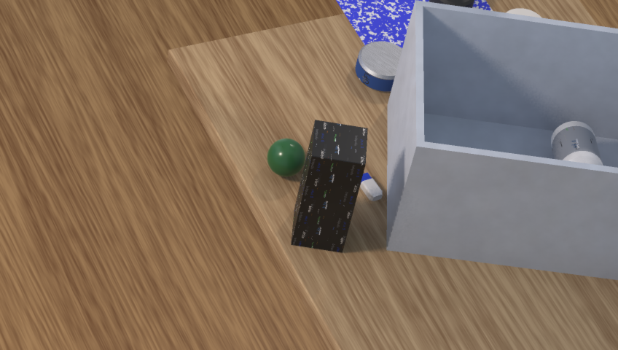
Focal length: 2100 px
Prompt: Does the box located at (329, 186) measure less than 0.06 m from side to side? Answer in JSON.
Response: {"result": false}

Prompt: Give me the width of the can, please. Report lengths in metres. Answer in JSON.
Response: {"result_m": 0.06}

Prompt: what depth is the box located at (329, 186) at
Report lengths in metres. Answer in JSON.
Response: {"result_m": 2.93}

